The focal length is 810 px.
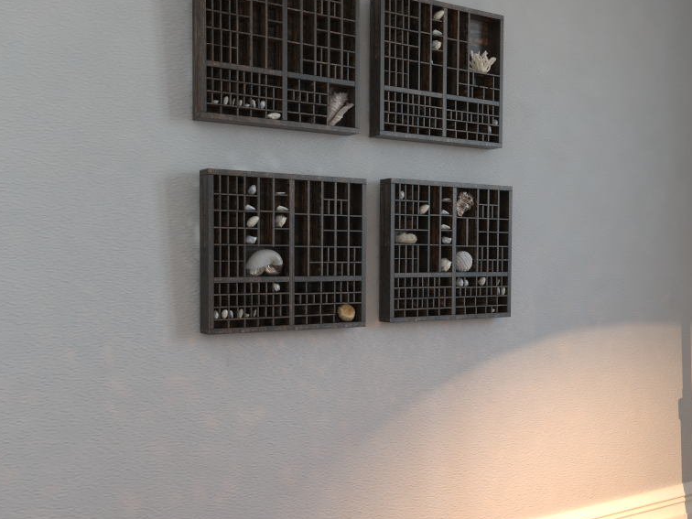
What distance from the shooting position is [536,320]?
270 cm

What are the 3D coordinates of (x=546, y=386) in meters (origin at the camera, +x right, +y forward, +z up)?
(0.68, 2.71, -0.43)

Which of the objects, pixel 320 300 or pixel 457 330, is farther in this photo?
pixel 457 330

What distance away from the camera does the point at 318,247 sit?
2.21 meters

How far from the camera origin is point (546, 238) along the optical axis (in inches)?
108

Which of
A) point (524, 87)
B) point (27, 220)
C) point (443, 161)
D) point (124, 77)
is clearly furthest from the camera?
point (524, 87)

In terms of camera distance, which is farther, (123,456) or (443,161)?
(443,161)

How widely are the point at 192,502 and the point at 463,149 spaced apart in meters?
1.33

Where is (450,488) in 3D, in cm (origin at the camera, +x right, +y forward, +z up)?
(32, 248, -71)

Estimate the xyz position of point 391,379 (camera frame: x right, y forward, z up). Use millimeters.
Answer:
(134, 2382, -354)

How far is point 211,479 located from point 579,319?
55.8 inches

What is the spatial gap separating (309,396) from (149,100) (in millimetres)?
885

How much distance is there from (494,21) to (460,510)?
1542 mm

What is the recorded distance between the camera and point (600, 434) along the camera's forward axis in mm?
2838

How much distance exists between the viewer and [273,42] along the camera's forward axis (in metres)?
2.19

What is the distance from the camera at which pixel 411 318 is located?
2.36m

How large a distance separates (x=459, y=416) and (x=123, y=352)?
3.51 ft

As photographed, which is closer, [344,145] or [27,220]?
[27,220]

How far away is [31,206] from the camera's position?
1.89 metres

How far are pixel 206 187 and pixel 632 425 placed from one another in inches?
72.2

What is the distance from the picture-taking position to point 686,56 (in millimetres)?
3178

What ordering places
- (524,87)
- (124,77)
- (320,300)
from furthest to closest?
(524,87) > (320,300) > (124,77)

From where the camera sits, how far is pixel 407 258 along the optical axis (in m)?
2.35
